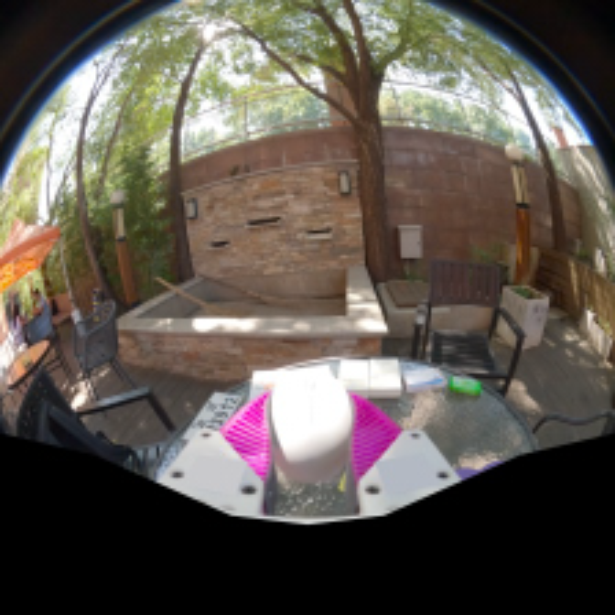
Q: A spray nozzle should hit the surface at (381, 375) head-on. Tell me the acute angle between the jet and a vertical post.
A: 0°
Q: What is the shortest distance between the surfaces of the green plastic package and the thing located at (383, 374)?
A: 124 millimeters
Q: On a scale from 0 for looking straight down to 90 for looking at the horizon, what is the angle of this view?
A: 68°
